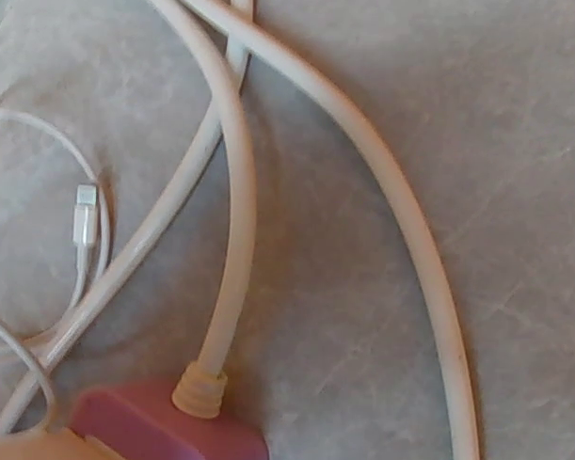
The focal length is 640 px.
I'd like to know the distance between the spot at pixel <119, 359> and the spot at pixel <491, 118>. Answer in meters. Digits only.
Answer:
0.134
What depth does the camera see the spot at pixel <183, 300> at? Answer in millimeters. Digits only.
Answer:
187
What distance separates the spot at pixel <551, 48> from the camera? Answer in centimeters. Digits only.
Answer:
15.3
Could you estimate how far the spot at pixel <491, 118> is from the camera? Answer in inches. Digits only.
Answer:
6.2
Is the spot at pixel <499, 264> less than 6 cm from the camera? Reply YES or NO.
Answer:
NO.
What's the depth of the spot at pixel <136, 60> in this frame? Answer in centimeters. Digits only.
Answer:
20.6
